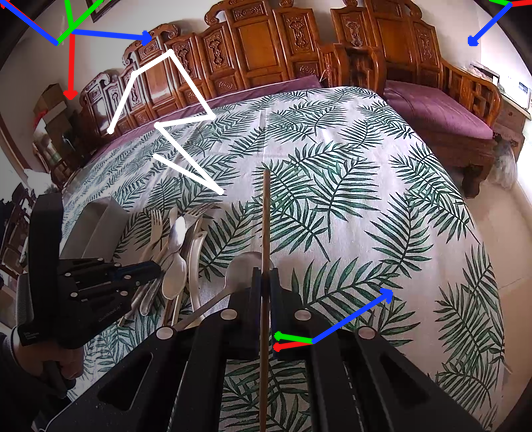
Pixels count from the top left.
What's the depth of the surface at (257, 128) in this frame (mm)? 388 mm.
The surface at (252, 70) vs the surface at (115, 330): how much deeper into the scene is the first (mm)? 738 mm.
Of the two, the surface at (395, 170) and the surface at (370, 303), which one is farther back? The surface at (395, 170).
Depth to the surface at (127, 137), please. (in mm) 1111 mm.
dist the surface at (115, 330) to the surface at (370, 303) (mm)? 299 mm.
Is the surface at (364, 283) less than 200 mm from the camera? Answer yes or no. Yes.
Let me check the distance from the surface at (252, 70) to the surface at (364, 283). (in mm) 1213 mm.
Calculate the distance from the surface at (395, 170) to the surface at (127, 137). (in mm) 1538 mm.
